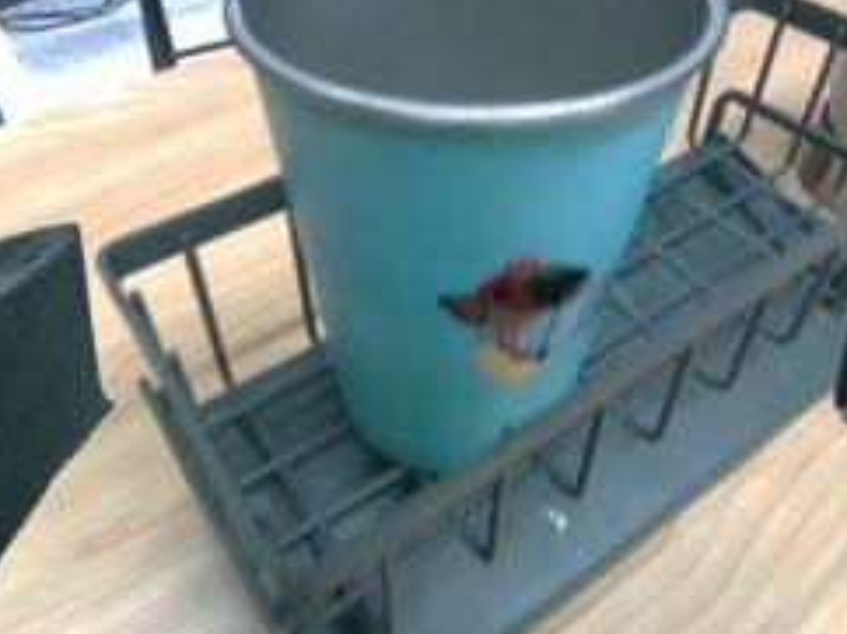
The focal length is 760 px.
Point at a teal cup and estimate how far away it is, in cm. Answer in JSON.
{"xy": [474, 43], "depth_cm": 17.7}
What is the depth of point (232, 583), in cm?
21.4
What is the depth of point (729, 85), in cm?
39.8
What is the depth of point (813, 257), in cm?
17.2
